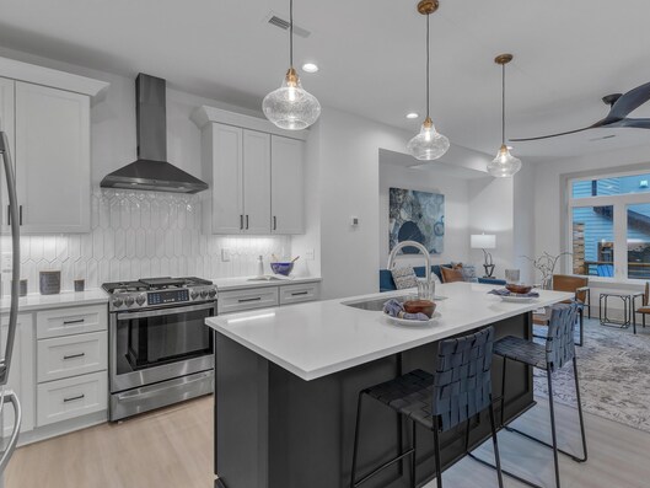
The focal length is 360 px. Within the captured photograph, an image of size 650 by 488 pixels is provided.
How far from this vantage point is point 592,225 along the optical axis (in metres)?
6.22

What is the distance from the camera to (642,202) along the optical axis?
18.4ft

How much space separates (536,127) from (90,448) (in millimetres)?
5690

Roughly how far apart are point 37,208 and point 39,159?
1.18ft

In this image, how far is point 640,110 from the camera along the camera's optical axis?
3.95 m

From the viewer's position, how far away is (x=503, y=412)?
252cm

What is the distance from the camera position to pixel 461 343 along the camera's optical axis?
145 centimetres

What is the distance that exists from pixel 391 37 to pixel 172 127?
2241 mm

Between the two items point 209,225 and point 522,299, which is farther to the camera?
point 209,225

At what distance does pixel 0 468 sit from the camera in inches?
49.1

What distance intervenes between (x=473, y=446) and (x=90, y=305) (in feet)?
9.21

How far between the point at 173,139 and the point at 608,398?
4.58 m

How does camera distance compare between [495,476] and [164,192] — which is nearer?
[495,476]

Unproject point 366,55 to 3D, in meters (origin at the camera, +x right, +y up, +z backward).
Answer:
(0.35, 1.53, -2.92)

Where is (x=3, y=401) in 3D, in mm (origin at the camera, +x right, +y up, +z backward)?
(-1201, -589, -1427)

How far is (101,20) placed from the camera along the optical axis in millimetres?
2499

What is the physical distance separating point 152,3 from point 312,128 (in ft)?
6.54

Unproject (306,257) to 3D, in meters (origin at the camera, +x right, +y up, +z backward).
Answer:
(-0.20, -0.15, -4.18)

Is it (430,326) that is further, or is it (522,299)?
(522,299)

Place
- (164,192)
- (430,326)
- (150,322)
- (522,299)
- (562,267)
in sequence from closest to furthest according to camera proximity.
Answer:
(430,326) → (522,299) → (150,322) → (164,192) → (562,267)

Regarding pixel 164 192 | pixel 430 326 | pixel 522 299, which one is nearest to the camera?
pixel 430 326

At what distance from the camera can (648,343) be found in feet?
14.6

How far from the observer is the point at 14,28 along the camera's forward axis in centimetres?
262
